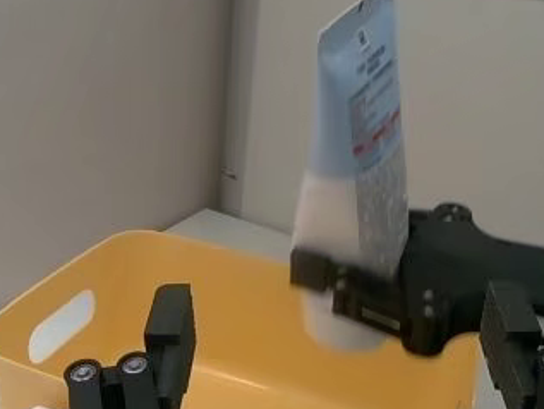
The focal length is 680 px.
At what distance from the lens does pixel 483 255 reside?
30.2 cm

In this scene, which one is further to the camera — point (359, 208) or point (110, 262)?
point (110, 262)

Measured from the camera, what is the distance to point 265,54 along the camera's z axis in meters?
0.81

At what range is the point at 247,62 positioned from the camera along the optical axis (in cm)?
82.5

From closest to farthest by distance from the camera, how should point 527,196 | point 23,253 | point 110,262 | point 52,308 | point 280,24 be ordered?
point 52,308 < point 110,262 < point 23,253 < point 527,196 < point 280,24

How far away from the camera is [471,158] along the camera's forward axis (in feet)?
2.38

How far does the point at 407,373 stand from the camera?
51.9 cm

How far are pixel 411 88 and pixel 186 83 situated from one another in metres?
0.25

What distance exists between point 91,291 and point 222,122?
15.80 inches

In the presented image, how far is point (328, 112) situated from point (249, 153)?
615mm

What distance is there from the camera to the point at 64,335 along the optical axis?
624 mm

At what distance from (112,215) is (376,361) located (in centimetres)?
34.8

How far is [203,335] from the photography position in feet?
1.82

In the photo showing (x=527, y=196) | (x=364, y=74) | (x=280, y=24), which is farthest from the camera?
(x=280, y=24)

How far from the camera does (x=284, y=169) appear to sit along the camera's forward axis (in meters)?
0.85

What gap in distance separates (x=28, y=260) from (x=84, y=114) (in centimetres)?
14.7

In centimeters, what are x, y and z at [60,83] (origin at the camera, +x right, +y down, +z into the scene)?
(-18.6, -10.7, 61.2)

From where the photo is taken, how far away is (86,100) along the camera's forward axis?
64.7 cm

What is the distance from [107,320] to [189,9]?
36.1 cm

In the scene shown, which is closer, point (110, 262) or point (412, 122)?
point (110, 262)

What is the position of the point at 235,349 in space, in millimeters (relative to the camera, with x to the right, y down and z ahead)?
(-29, 118, 551)

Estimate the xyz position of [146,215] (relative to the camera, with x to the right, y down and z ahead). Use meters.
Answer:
(-0.144, 0.013, 0.796)
